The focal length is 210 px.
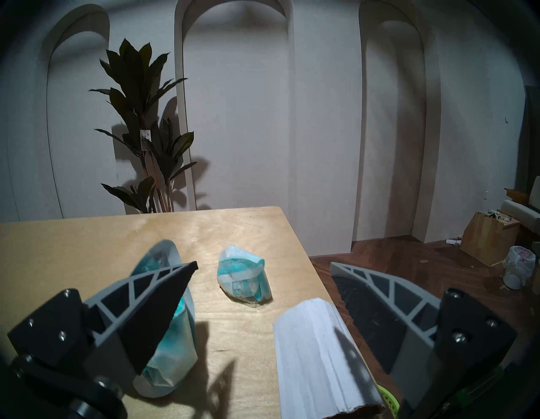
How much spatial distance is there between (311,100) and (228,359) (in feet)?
5.011

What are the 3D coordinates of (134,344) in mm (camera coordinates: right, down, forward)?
(-47, 49, 64)

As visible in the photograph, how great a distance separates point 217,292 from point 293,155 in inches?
55.18

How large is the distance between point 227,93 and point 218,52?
1.025 ft

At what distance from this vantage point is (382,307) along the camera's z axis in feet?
0.234

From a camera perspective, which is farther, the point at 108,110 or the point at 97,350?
the point at 108,110

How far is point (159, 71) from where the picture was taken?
107.1 cm

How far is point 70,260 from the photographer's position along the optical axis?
29.6 centimetres

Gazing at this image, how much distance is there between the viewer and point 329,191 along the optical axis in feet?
5.135

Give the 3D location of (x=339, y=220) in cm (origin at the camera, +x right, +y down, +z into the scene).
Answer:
(59.6, 10.1, 164.5)

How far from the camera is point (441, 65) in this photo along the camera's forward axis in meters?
1.358

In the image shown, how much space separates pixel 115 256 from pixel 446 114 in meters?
2.334

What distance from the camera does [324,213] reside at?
1.614 meters

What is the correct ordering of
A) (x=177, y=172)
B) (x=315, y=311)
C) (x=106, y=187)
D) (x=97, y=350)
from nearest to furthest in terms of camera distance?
(x=97, y=350) → (x=315, y=311) → (x=106, y=187) → (x=177, y=172)

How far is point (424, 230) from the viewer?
1.779 meters

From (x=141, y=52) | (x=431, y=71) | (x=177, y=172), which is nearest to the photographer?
(x=141, y=52)

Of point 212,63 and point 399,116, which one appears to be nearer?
point 212,63

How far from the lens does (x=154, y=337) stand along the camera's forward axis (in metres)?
0.075

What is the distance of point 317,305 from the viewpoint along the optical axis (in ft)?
0.549

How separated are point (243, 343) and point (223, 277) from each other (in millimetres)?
79

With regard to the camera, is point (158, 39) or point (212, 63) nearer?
point (158, 39)

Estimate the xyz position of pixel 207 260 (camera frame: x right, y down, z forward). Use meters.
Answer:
(-0.089, 0.079, 0.305)

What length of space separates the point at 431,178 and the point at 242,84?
5.915 feet
